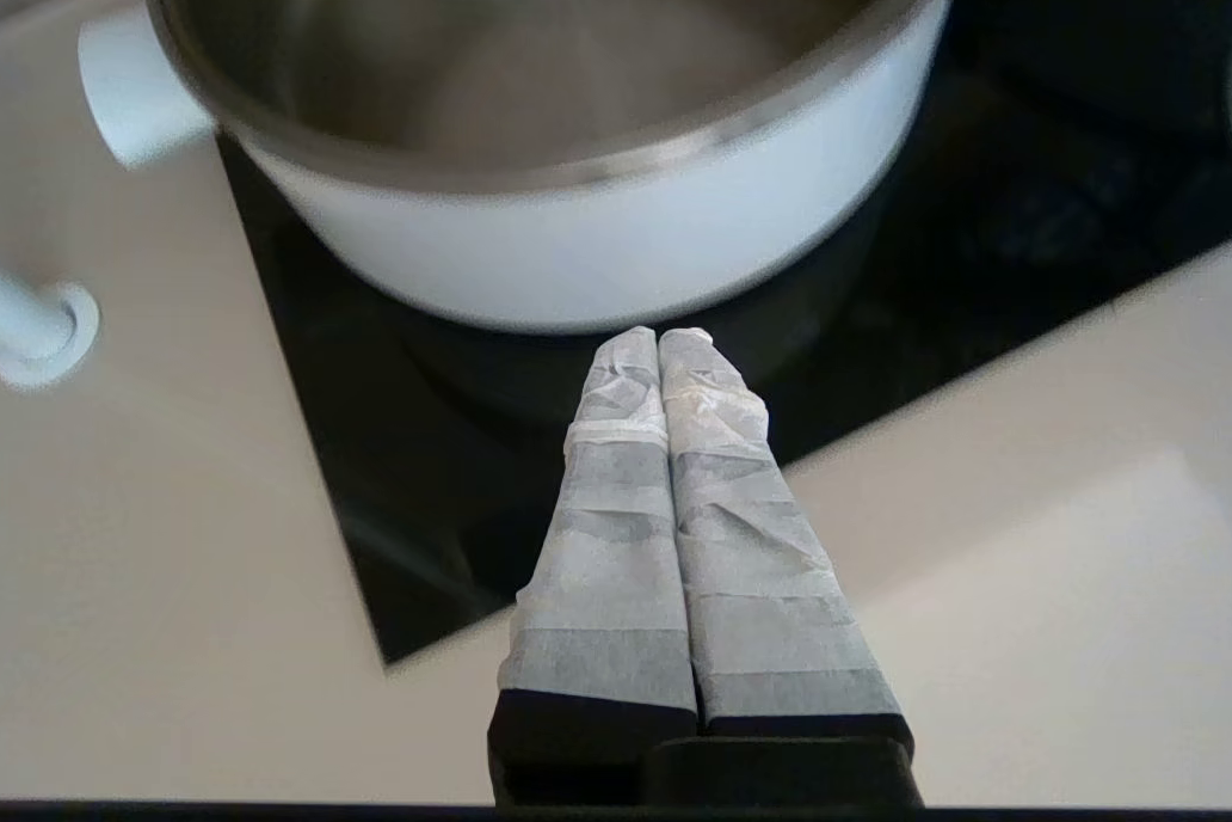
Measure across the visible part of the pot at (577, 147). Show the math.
True span ≈ 31.6 cm
Endpoints: (111, 147), (897, 147)
Span in pixels = 897 - 111 = 786 px
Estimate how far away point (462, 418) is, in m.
0.331
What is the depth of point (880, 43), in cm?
24.2
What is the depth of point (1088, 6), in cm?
38.2
